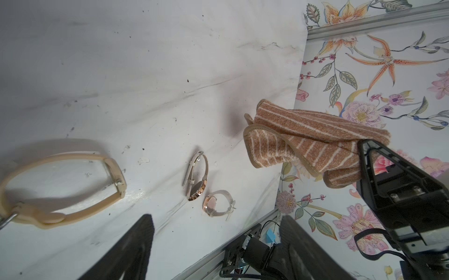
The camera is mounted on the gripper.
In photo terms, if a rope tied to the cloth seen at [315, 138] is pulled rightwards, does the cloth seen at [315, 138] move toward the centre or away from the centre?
away from the centre
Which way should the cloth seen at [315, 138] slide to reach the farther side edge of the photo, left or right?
left
